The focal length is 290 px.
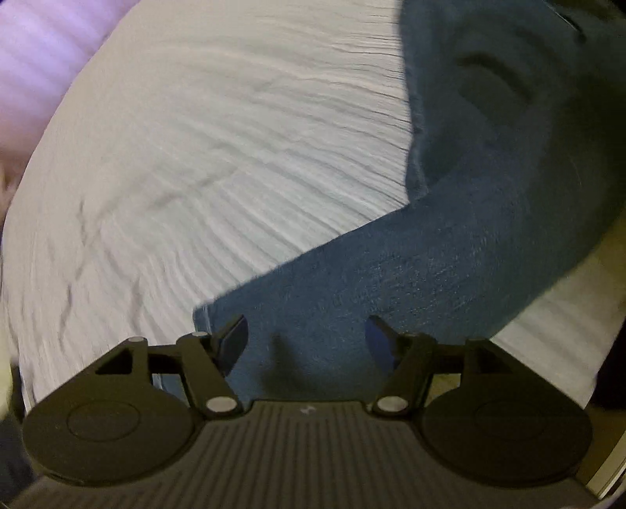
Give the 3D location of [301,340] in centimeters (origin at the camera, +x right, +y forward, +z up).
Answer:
(-0.7, 23.9, -7.0)

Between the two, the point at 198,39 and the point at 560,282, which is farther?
the point at 198,39

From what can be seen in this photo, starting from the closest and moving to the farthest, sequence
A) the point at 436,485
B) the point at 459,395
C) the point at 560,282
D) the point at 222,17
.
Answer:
the point at 436,485
the point at 459,395
the point at 560,282
the point at 222,17

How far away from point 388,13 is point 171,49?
0.465 metres

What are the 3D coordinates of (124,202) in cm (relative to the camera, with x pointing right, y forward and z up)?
(-29.2, 39.3, 8.4)

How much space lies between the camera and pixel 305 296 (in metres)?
0.247

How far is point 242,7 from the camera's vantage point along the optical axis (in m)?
0.425

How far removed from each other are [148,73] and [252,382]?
2.110 ft

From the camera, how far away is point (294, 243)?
273 millimetres

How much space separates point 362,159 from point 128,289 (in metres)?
0.337

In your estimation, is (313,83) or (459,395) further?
(313,83)

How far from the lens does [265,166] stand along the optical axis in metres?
0.310

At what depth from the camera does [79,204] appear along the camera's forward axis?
45.5 cm

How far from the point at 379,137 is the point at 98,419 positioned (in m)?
0.291

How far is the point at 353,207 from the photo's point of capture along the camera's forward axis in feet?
0.850

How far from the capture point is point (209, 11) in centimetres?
46.9

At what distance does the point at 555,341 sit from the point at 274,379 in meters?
0.245

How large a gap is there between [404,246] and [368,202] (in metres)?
0.057

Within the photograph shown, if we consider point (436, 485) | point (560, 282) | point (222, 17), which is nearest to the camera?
point (436, 485)

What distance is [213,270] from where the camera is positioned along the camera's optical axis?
0.304 metres

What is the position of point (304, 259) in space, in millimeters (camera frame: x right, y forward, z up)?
(-5, 258, -4)

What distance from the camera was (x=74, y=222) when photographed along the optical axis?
1.472 feet

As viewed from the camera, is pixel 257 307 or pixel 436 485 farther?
pixel 257 307
